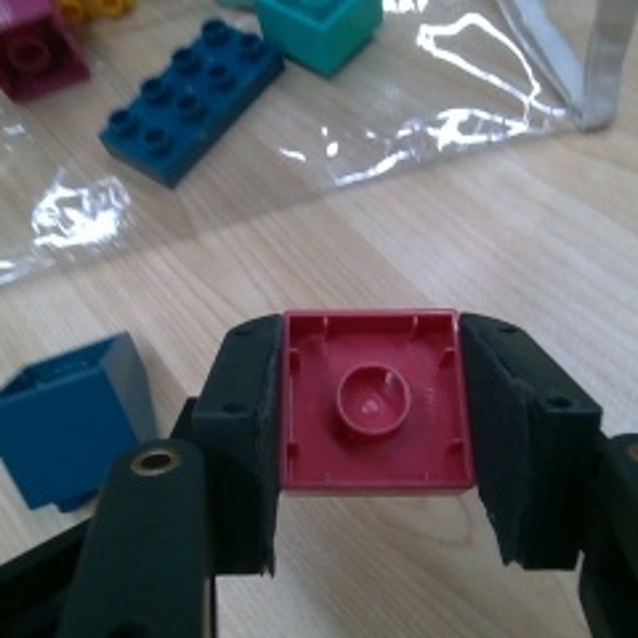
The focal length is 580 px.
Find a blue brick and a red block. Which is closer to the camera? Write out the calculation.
Blue brick: at (158, 136), depth ≈ 18.8 cm
Red block: at (373, 381), depth ≈ 9.3 cm
Comparison: 9.3 < 18.8
Closer: red block
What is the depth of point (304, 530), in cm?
14.3
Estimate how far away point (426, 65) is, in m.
0.20
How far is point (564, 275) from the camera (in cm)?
16.3
